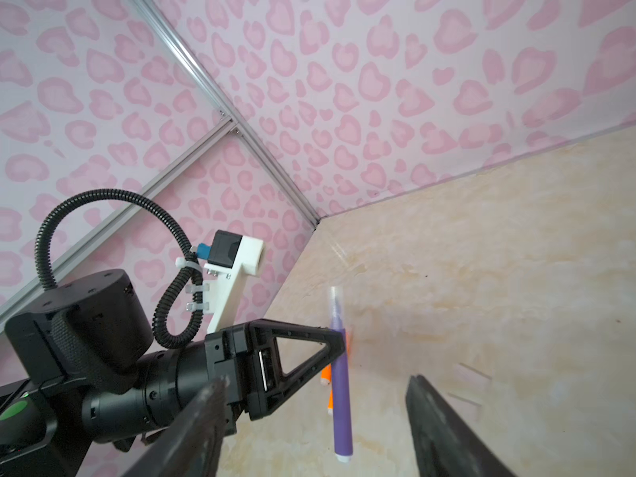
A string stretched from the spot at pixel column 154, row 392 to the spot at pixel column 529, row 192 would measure 545 millimeters.
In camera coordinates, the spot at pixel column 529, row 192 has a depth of 430 millimeters.
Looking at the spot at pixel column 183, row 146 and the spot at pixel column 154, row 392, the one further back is the spot at pixel column 183, row 146.
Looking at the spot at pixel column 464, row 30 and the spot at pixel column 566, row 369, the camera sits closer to the spot at pixel column 566, row 369.
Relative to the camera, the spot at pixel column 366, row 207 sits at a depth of 748 millimeters.
